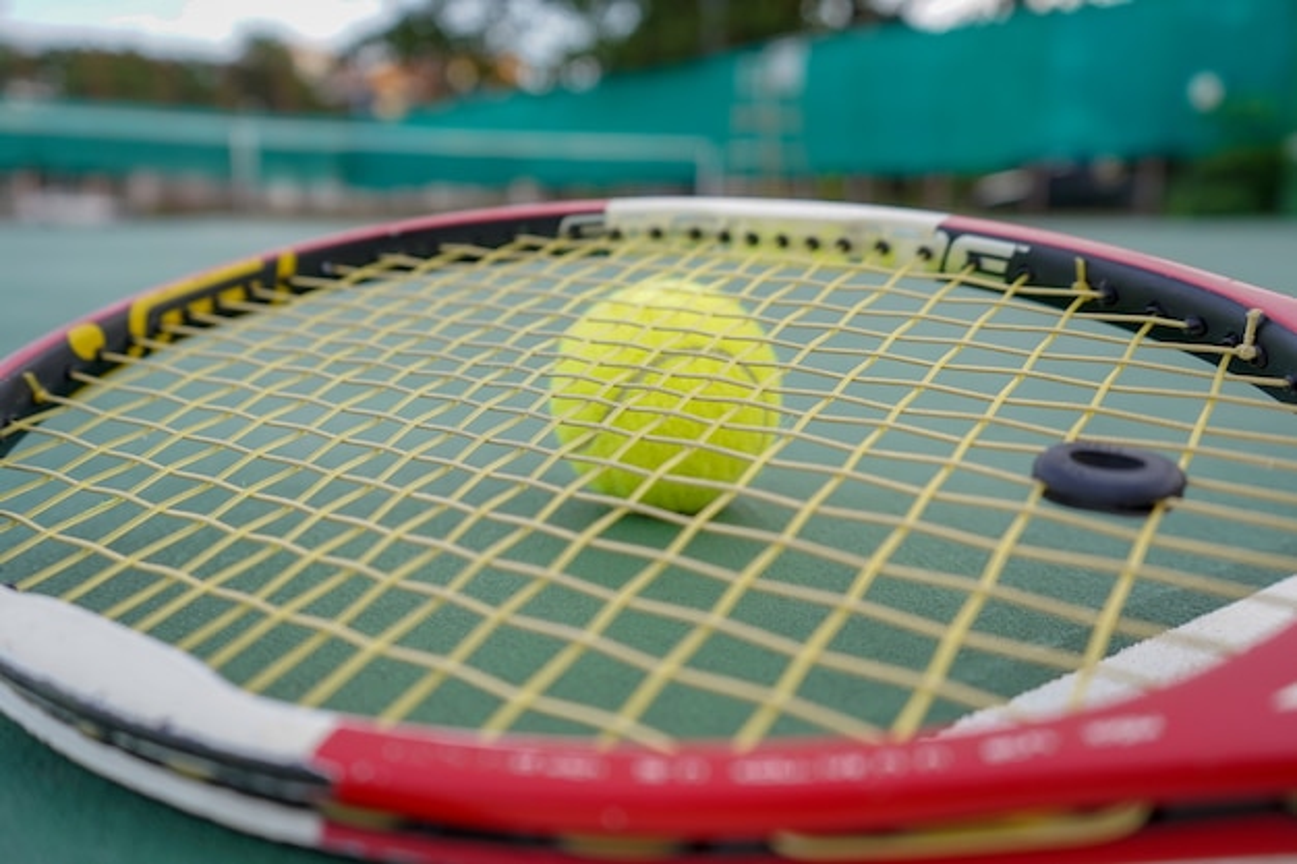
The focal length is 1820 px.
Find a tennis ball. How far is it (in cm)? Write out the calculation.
Location: (666, 394)
Opposite edges: (577, 471), (753, 320)
Size in pixels = sqrt((753 - 577)^2 + (471 - 320)^2) = 232 px
Real size ≈ 6.6 cm
Depth = focal length * real size / size in pixels = 1820 * 6.6 / 232 = 51.8 cm
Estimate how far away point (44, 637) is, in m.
0.396
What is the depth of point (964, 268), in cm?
53.1
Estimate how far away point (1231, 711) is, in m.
0.342
